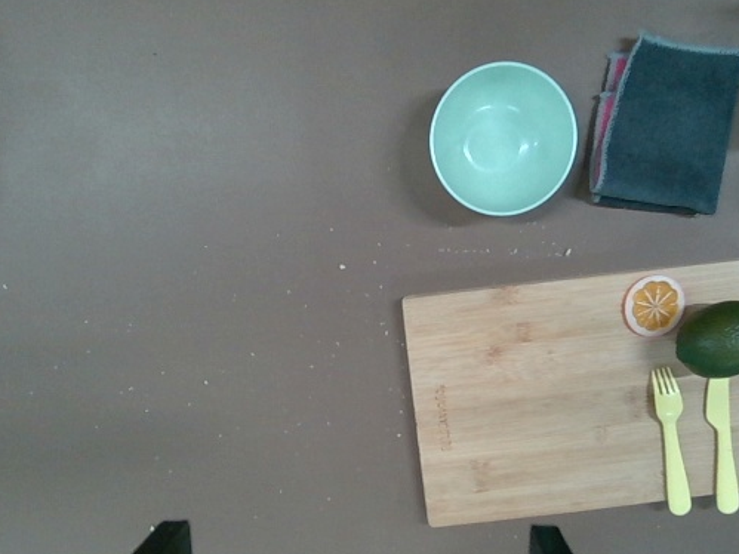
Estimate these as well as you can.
Q1. Compared to the wooden cutting board at (529, 375), does the green fruit at (730, 335) lie to the left or the right in this wrist-camera image? Answer in JSON.
A1. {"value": "right"}

Q2. Determine if the wooden cutting board at (529, 375) sits right or left of the orange slice in the picture. Answer in JSON.
A2. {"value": "left"}

Q3. From what you can see, is the orange slice too wide to fit between fingers opened to 12 centimeters? Answer in JSON.
A3. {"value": false}

